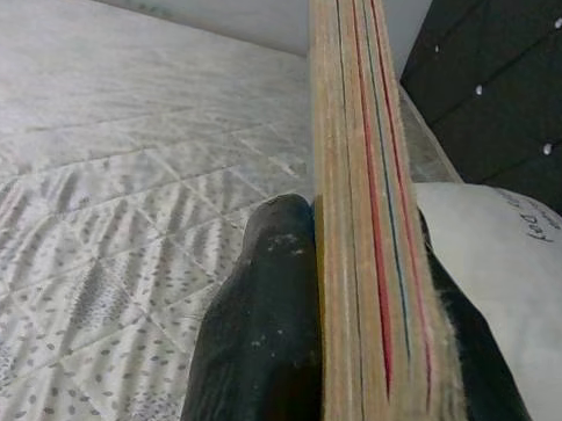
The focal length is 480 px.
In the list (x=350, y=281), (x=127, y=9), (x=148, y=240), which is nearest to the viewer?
(x=350, y=281)

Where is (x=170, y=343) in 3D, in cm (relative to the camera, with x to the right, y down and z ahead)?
(-11.5, 13.9, 50.2)

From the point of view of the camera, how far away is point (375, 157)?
0.255 feet

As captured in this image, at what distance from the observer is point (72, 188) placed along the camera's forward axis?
0.646 metres

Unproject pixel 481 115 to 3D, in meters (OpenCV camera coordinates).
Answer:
(0.413, -0.196, 0.950)

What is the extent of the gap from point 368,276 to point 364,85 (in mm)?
42

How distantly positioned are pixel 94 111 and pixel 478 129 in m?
0.740

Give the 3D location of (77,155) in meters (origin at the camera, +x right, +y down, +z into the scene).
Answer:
(-0.301, -0.081, 0.706)

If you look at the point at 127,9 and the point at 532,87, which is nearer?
the point at 532,87

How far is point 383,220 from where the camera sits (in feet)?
0.230

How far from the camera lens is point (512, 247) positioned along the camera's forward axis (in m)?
0.526

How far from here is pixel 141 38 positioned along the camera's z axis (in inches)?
43.66

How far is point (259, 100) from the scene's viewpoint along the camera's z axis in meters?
1.020

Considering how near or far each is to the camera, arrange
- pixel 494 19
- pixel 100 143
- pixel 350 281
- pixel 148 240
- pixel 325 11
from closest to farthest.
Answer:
pixel 350 281 → pixel 325 11 → pixel 148 240 → pixel 100 143 → pixel 494 19

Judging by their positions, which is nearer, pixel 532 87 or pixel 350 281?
pixel 350 281

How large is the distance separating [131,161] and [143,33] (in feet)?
1.842

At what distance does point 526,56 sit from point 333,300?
3.113 feet

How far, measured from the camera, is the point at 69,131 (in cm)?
74.6

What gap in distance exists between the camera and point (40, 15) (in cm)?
106.0

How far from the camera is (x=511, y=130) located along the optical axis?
85.5 cm

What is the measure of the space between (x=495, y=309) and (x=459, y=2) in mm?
901

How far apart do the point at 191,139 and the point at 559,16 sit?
67.2 centimetres

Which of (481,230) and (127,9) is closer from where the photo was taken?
(481,230)
